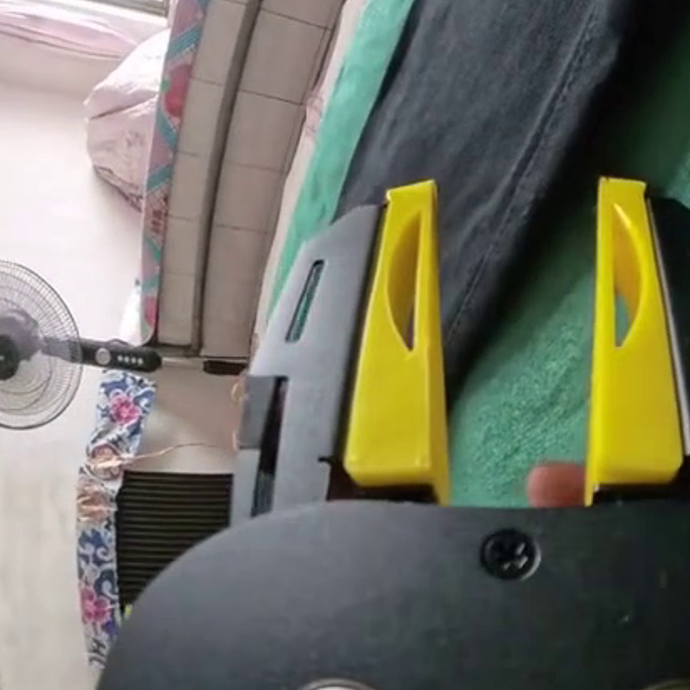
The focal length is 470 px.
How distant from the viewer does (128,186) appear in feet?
9.38

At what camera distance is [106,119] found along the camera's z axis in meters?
2.70

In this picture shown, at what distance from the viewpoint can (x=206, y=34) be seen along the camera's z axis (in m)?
1.30

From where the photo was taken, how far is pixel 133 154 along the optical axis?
8.895 feet
